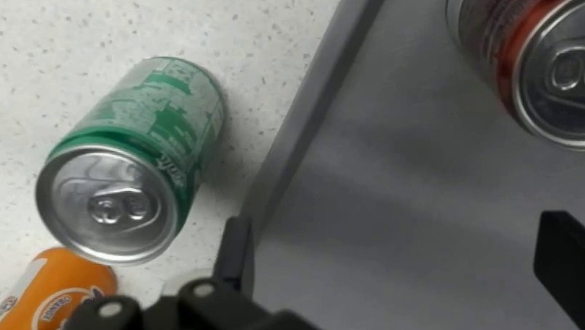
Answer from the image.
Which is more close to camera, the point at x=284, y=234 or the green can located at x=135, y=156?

green can located at x=135, y=156

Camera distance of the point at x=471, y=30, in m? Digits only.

0.206

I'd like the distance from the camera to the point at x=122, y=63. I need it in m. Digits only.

0.280

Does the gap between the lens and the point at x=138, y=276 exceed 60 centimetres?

no

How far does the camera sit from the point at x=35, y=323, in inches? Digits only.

11.1

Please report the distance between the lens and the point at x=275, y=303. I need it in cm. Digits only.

35.2

